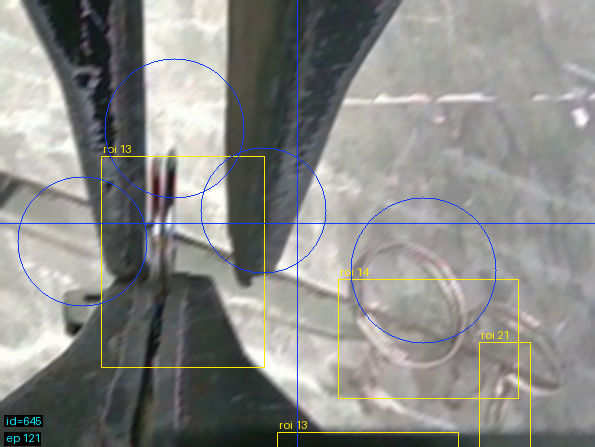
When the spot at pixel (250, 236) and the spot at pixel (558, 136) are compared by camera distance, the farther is the spot at pixel (558, 136).
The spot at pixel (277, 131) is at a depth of 11.6 cm.
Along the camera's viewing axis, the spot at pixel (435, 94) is 42.2 cm out.
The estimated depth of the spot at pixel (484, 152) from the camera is 42.6 cm.
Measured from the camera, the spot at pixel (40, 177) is 39.6 cm away.
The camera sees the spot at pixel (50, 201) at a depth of 39.7 cm.
